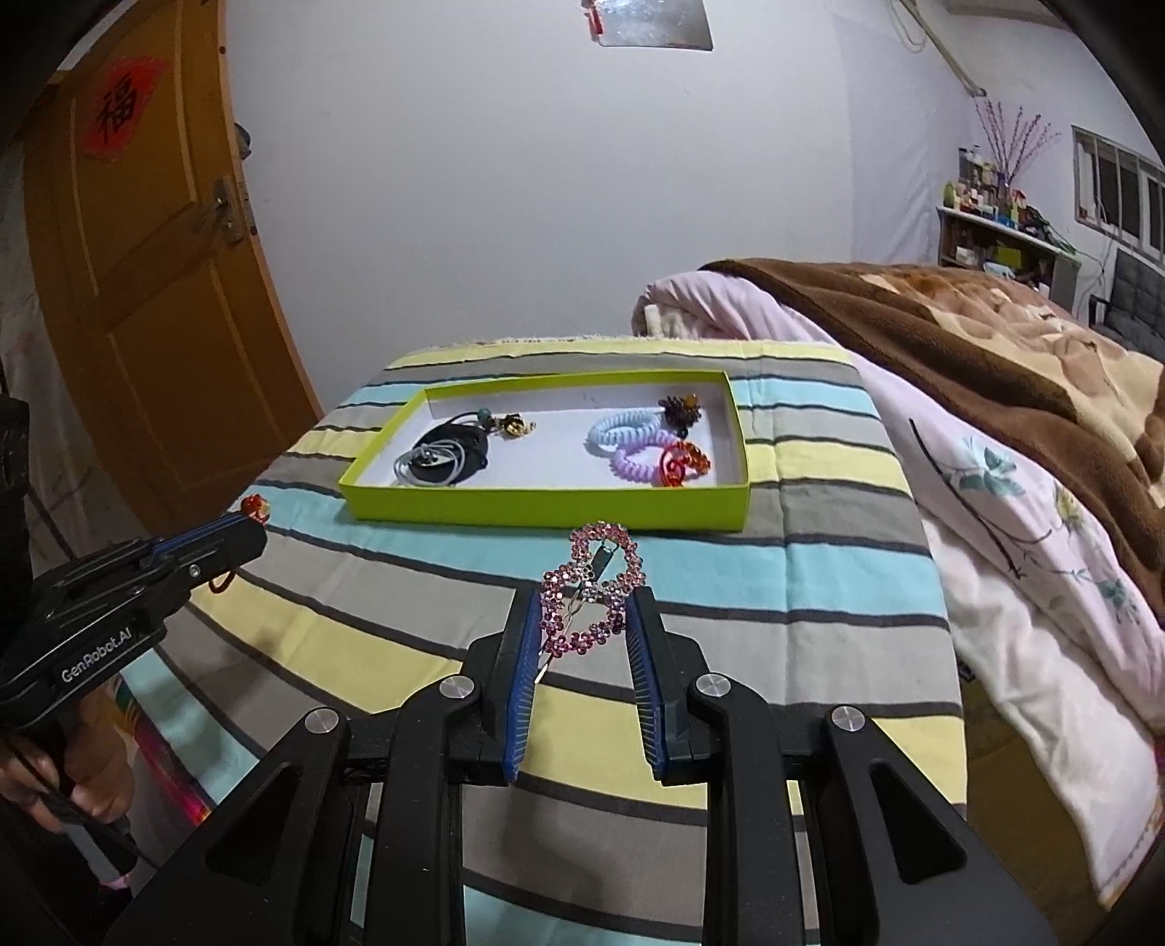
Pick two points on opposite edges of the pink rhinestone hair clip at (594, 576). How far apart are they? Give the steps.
True size: about 4.5 cm
Edge pixels: (557, 657), (619, 525)
Size in pixels = sqrt((619 - 557)^2 + (657 - 525)^2) = 146 px
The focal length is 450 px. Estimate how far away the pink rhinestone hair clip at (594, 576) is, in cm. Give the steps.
Distance from the camera = focal length * true size / size in pixels = 450 * 4.5 / 146 = 13.9 cm
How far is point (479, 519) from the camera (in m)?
0.282
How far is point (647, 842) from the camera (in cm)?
13.2
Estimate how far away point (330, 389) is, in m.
1.317
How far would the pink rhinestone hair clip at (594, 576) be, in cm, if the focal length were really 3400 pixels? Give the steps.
Distance from the camera = focal length * true size / size in pixels = 3400 * 4.5 / 146 = 104.8 cm
